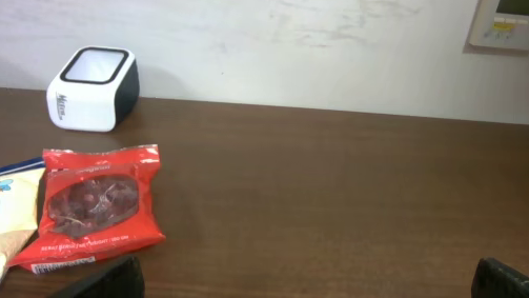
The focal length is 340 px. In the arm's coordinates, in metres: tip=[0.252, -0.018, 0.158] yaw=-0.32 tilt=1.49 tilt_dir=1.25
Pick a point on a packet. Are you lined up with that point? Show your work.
Packet: at (97, 225)
Going straight down, the gripper lands: below the picture
Error right in the picture ≈ -0.169 m
Error up in the picture ≈ 0.155 m
Picture right, in the arm's axes = (cos(yaw), sin(yaw)) = (cos(-0.32), sin(-0.32)) = (0.949, -0.315)
Picture up, in the arm's axes = (-sin(yaw), cos(yaw)) = (0.315, 0.949)
Move = error right × picture right + error up × picture up = -0.169 × (0.949, -0.315) + 0.155 × (0.315, 0.949) = (-0.112, 0.200) m
Goal = tip + move = (0.252, -0.018) + (-0.112, 0.200) = (0.140, 0.182) m
Distance to move = √((-0.112)² + 0.200²) = 0.229 m
Lined up (within 0.02 m)? 0.229 ≥ 0.02, so no
